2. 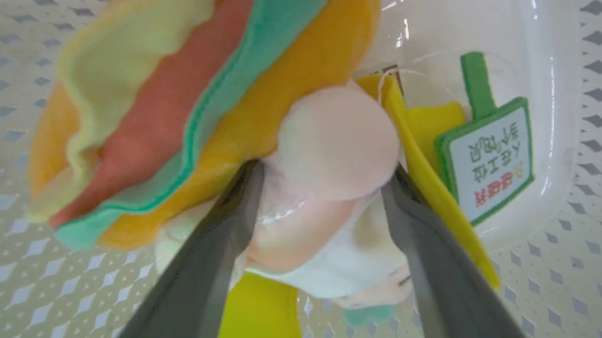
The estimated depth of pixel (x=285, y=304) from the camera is 0.12 m.
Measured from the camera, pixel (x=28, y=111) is 0.14 m away.
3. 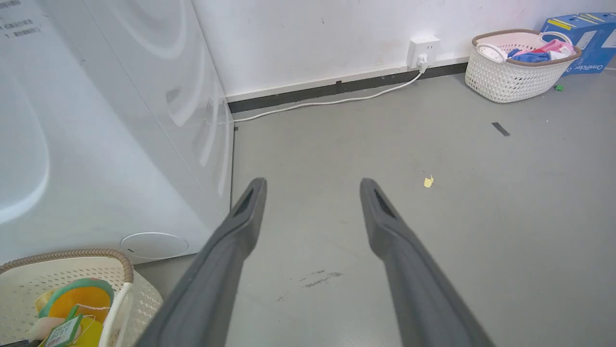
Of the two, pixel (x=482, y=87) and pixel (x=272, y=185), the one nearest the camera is pixel (x=272, y=185).
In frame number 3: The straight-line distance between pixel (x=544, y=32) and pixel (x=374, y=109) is 0.67 m.
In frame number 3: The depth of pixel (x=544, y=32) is 0.78 m.
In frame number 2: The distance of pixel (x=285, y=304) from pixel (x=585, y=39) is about 0.17 m.
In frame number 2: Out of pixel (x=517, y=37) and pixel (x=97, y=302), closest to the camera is pixel (x=517, y=37).
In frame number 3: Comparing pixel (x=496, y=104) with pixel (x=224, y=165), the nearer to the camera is pixel (x=224, y=165).
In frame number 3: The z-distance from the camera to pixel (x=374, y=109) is 0.81 m.
